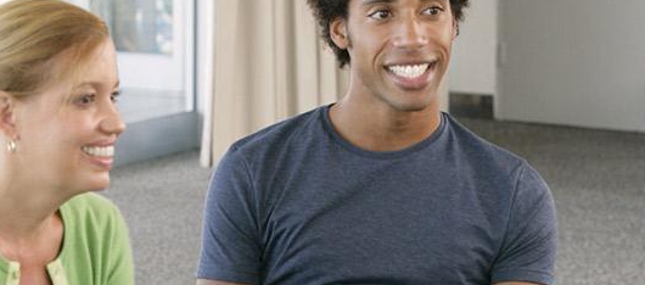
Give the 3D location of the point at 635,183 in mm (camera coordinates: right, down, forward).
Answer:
(1416, 184, 7250)

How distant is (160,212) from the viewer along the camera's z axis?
6254 millimetres

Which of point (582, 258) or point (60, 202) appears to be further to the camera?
point (582, 258)

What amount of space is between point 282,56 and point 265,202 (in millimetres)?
5194

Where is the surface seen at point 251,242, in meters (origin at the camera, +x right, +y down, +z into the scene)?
(-0.11, 0.15, 2.43)

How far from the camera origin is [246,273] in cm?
242

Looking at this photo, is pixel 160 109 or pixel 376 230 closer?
pixel 376 230

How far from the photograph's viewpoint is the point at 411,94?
7.93ft

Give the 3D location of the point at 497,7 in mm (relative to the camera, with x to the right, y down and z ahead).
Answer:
(1043, -803, 9613)

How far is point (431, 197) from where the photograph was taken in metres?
2.40

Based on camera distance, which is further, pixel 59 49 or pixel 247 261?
pixel 247 261

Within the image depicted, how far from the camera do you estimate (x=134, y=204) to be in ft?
21.1

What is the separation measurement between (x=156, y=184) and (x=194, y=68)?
1.27 m

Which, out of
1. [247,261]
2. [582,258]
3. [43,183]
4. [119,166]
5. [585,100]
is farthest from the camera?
[585,100]

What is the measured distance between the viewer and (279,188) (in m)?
2.42

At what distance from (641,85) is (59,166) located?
24.4 feet

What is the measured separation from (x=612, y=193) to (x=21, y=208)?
5160mm

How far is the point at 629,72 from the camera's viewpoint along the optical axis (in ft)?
30.1

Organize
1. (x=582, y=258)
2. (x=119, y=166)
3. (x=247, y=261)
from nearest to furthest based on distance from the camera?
(x=247, y=261) → (x=582, y=258) → (x=119, y=166)

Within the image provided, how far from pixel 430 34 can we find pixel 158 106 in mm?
5421

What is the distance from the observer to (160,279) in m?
5.12

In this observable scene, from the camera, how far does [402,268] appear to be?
2.38m

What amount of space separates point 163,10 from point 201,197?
1511mm
